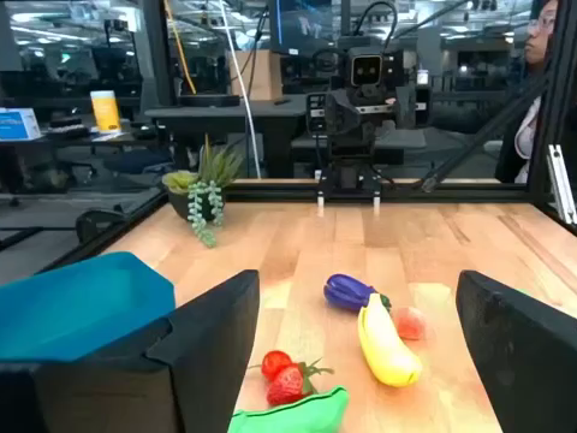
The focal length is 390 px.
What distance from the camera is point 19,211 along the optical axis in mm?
3405

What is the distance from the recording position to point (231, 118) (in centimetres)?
105.1

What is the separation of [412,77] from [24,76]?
13.055 ft

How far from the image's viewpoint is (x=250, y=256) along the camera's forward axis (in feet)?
1.79

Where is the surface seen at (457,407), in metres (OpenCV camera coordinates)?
(0.126, 0.143, 0.277)

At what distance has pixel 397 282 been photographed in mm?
459

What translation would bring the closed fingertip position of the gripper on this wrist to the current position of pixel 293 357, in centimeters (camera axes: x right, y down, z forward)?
(-1.5, 10.5, 23.7)

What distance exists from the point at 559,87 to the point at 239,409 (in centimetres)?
69.2

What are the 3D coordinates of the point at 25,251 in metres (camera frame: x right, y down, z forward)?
(-1.666, 0.228, 2.634)

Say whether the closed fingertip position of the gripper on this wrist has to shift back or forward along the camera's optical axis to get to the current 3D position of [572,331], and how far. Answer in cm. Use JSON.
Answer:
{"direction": "back", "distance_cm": 4.3}

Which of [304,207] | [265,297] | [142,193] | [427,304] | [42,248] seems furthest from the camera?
[142,193]

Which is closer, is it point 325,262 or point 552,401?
point 552,401

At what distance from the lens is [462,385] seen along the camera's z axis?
0.30m

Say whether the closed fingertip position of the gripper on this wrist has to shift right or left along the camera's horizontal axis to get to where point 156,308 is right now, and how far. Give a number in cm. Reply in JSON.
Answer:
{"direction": "left", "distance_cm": 12.9}

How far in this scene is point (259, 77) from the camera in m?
1.21

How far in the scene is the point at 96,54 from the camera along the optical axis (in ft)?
11.58

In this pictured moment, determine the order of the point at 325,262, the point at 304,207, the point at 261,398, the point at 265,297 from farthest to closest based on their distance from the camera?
the point at 304,207 > the point at 325,262 > the point at 265,297 > the point at 261,398

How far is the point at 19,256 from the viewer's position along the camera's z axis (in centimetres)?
255.8

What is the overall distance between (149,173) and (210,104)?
2.17m

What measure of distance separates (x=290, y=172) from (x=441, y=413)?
0.84 meters

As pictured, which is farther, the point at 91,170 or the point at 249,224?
the point at 91,170

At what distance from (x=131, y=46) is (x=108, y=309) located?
3.66 m

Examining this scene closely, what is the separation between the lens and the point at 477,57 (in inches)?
126.79

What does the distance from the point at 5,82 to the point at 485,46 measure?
4119mm

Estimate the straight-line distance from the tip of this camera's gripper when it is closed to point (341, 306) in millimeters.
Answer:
308

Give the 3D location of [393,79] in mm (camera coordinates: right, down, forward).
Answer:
(156, -202, 565)
